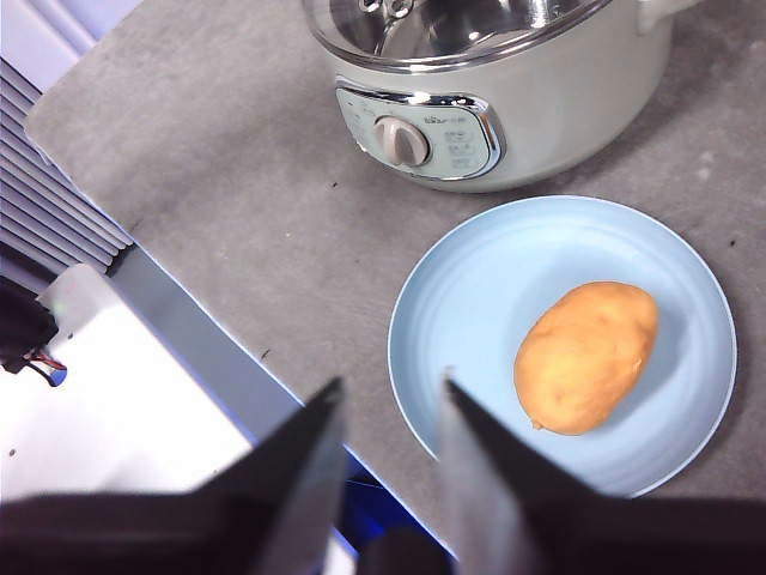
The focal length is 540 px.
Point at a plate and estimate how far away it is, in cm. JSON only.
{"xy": [476, 292], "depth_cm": 37.4}
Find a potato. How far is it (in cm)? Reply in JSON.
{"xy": [583, 356], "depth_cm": 27.8}
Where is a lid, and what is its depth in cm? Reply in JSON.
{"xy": [415, 41], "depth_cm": 44.5}
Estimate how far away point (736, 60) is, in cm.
39.6
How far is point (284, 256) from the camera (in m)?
0.449
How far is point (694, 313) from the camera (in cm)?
31.9
